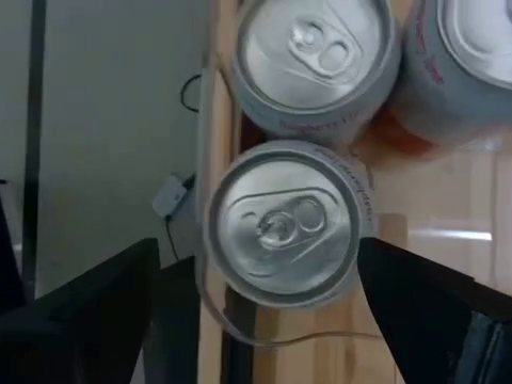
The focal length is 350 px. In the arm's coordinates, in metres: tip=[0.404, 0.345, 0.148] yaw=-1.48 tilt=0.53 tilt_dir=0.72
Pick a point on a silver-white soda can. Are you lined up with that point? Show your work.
Silver-white soda can: at (480, 85)
Spot straight below the gripper: (261, 253)
Gap right in the image ≈ 0.068 m
Gap up in the image ≈ 0.051 m
Image right, in the arm's axes = (cos(yaw), sin(yaw)) = (cos(-1.48), sin(-1.48)) = (0.091, -0.996)
Image up, in the arm's axes = (-sin(yaw), cos(yaw)) = (0.996, 0.091)
Move = gap right · image right + gap up · image up = 0.068 · (0.091, -0.996) + 0.051 · (0.996, 0.091) = (0.057, -0.063) m
New position = tip + move = (0.404, 0.345) + (0.057, -0.063) = (0.461, 0.282) m
Distance to move = √(0.057² + (-0.063)²) = 0.085 m
Lined up (within 0.02 m)? 0.085 ≥ 0.02, so no
